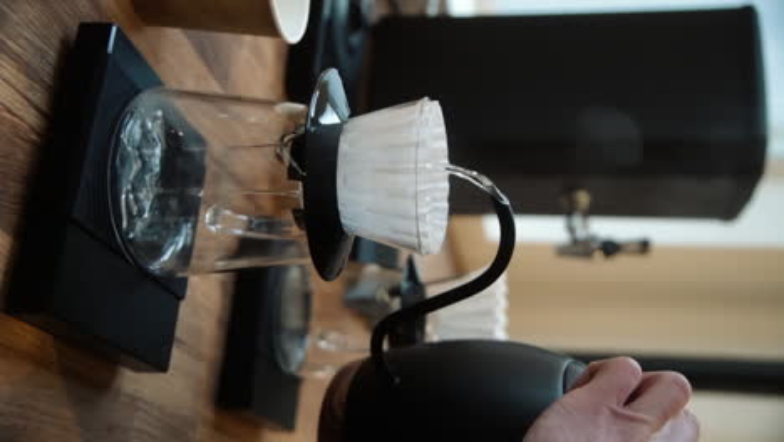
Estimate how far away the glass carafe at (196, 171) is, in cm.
57.5
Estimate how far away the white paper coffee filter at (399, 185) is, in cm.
47.3
